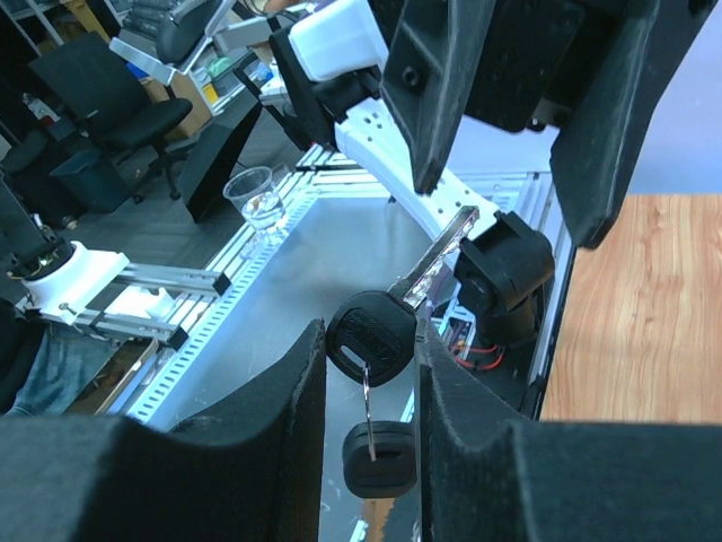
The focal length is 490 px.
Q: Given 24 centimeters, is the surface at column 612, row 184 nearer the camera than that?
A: Yes
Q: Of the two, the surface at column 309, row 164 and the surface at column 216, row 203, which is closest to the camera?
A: The surface at column 309, row 164
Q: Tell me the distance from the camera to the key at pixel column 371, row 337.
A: 14.5 centimeters
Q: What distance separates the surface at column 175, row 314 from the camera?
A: 78.7 centimeters
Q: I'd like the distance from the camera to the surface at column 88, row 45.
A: 308.0 centimeters
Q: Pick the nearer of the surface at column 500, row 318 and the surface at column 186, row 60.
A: The surface at column 500, row 318
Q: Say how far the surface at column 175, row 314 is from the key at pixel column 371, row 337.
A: 70.8 centimeters
